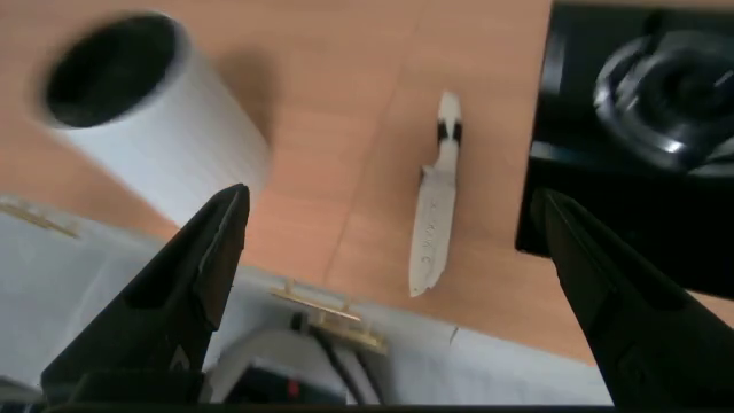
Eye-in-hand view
From the camera, how far is the surface at [655, 134]?
Answer:
17.3 in
Please determine whether the surface at [474, 70] is closer to the camera than the surface at [649, 140].
Answer:
nope
Find the distance between the surface at [107, 209] and the camera.
Answer:
20.2 in
How far back from the lens is the surface at [314, 171]?
Answer:
19.4 in
the depth at the surface at [404, 37]?
Answer:
22.4 in
Along the viewing direction, how far away is the surface at [393, 53]?
Answer:
22.0 in
How far is it from the surface at [404, 37] over to the surface at [474, 70]?
Answer:
4.9 in
